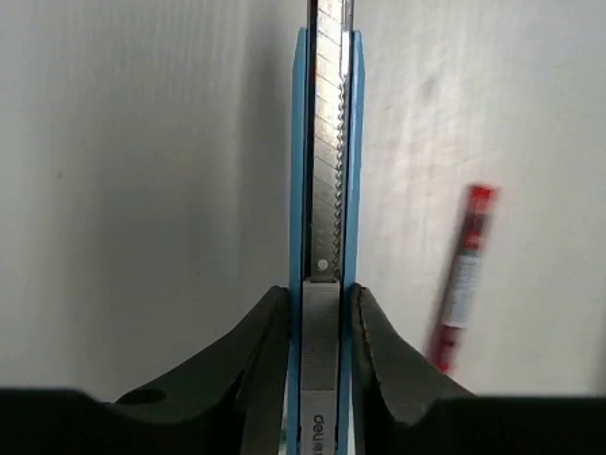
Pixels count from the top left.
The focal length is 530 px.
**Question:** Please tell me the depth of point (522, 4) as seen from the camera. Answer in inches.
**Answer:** Close to 7.9 in.

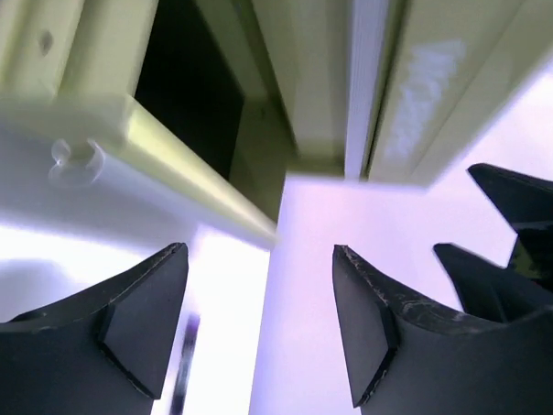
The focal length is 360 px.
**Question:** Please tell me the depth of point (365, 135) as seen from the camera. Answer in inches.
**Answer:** Close to 8.8 in.

